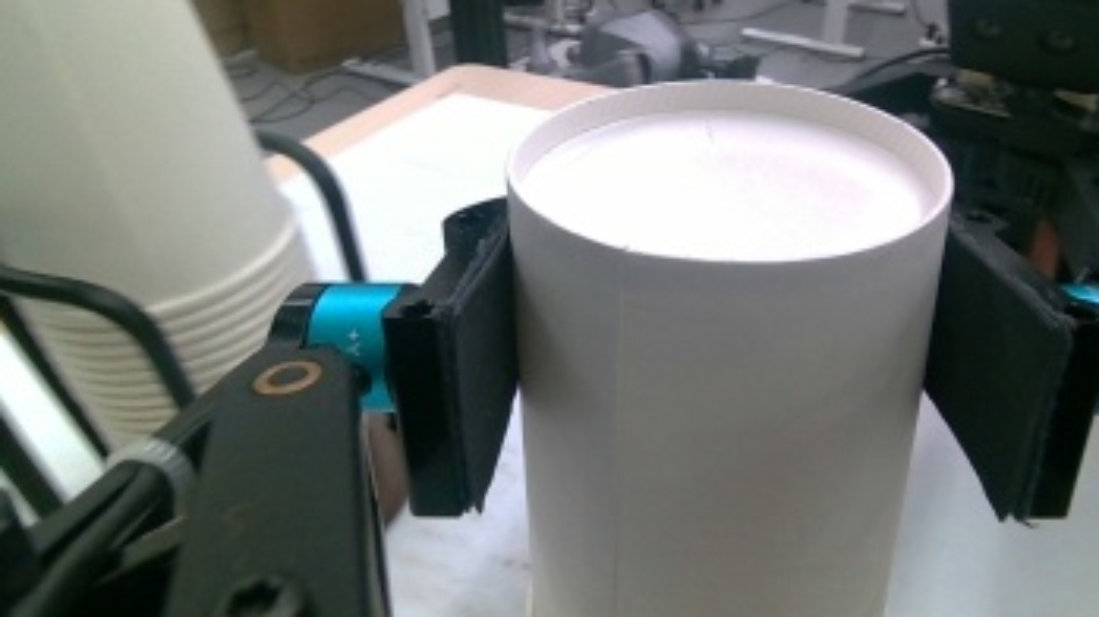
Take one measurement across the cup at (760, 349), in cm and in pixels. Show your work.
Physical size ≈ 5.0 cm
Edge pixels: (521, 349), (927, 349)
Size in pixels = 927 - 521 = 406 px
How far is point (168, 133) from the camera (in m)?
0.175
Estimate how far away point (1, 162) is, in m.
0.160
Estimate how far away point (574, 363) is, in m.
0.077
